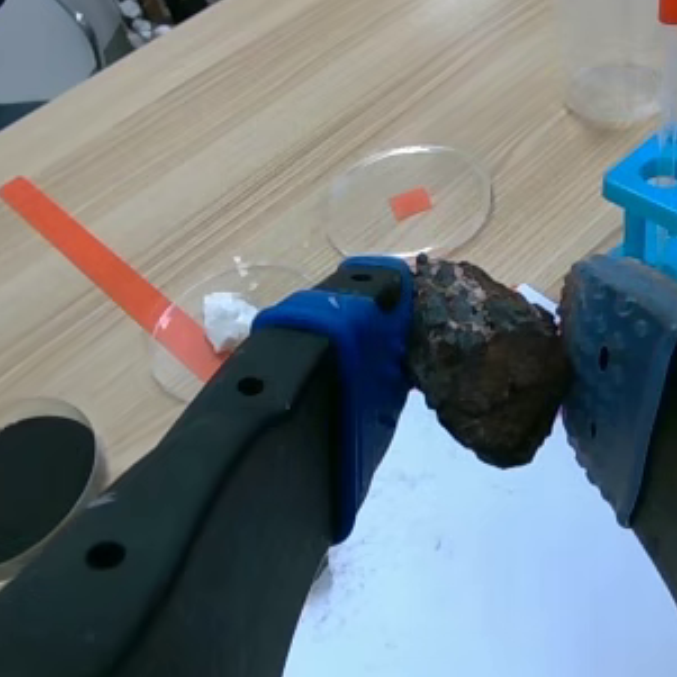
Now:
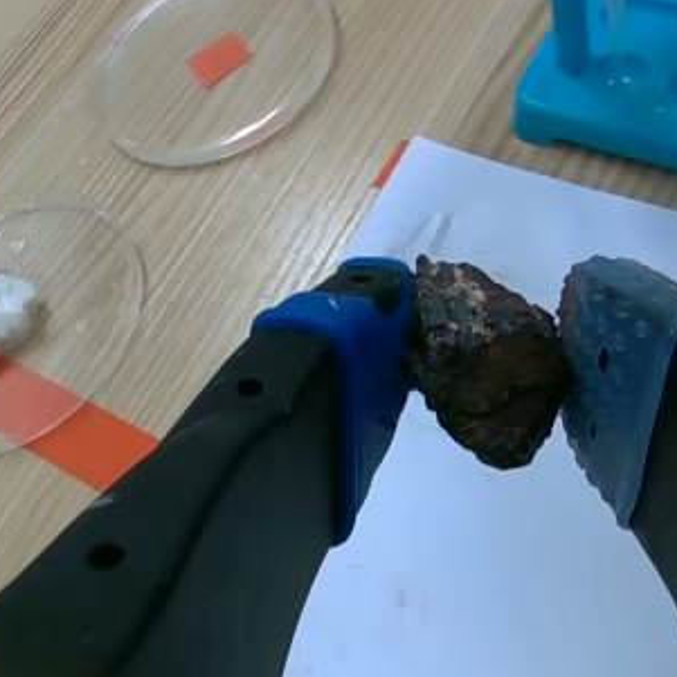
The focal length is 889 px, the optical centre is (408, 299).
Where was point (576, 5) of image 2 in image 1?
[640, 233]
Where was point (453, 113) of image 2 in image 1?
[551, 275]
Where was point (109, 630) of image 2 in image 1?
on the gripper
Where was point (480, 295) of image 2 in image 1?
on the gripper
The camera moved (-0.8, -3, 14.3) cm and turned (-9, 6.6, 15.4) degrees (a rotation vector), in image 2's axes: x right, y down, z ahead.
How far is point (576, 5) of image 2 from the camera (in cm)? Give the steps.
Match in image 1: (640, 233)
Lens distortion: small
With the camera's turn undone = (640, 233) rotated by (9, -6.6, -15.4) degrees = (495, 48)
Parallax in x = 495 - 576 = -81 px
Pixels from centre = 495 - 408 = 87 px
Depth = (focal length * move right - pixels from centre * move ahead) / parallax = (889 * (-0.8) - 87 * 14.3) / (-81) = (-711.2 - 1244.1) / (-81) = -1955.3 / (-81) = 24.1 cm
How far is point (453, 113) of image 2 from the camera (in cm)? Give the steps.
Match in image 1: (551, 275)
Lens distortion: small
With the camera's turn undone = (551, 275) rotated by (9, -6.6, -15.4) degrees = (420, 112)
Parallax in x = 420 - 453 = -33 px
Pixels from centre = 420 - 408 = 12 px
Depth = (focal length * move right - pixels from centre * move ahead) / parallax = (889 * (-0.8) - 12 * 14.3) / (-33) = (-711.2 - 171.6) / (-33) = -882.8 / (-33) = 26.8 cm
